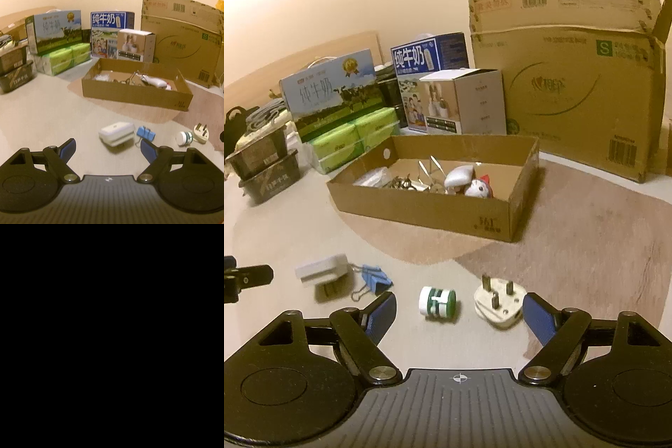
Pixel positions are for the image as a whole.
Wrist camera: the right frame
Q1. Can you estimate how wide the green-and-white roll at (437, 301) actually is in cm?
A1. 3.9

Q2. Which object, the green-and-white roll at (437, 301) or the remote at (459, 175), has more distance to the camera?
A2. remote

